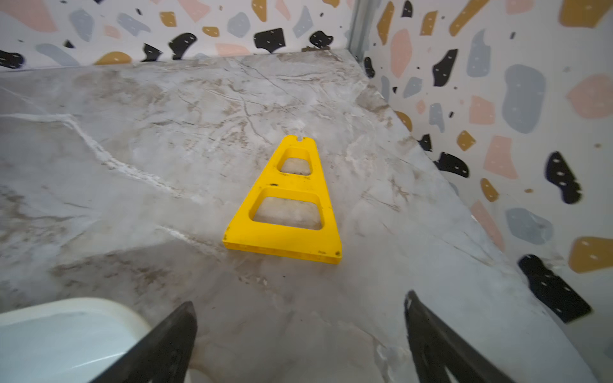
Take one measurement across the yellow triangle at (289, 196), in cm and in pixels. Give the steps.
Real size ≈ 11.6 cm
Opposite edges: (281, 256), (298, 140)
Size in pixels = √((298 − 281)² + (256 − 140)²) = 117 px
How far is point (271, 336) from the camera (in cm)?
14.8
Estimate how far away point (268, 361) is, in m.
0.140
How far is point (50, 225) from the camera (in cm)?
18.3
